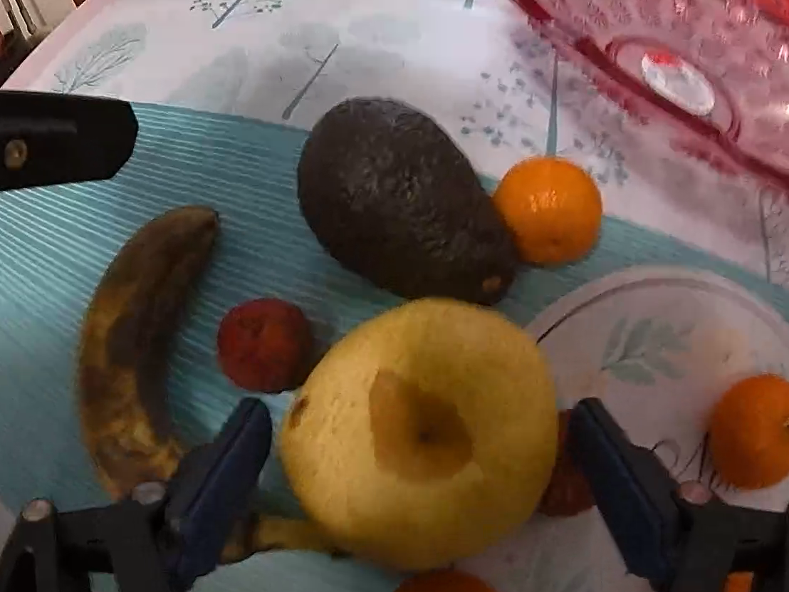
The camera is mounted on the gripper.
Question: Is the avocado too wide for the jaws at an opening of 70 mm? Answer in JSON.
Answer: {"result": false}

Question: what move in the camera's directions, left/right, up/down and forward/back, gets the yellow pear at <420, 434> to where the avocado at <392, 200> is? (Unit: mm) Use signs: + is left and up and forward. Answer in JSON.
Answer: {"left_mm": 8, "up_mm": 56, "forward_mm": 34}

